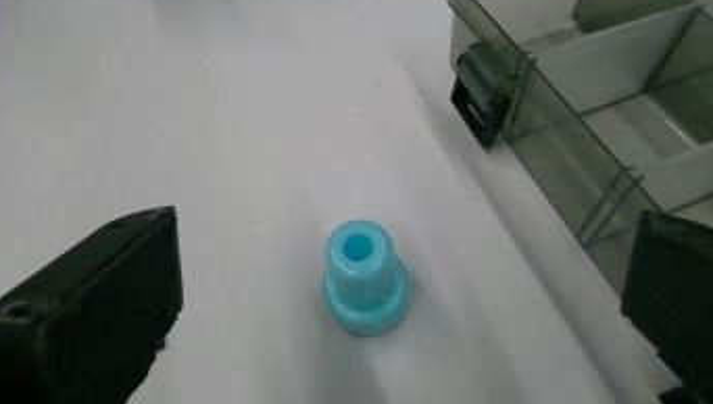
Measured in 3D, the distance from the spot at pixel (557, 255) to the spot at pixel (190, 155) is 5.7 inches.
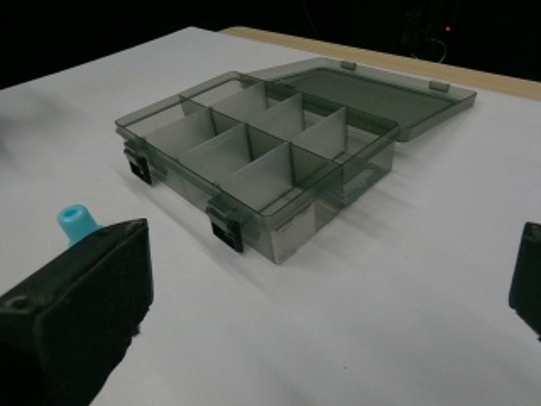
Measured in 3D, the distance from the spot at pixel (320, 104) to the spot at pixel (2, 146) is 13.7 inches.
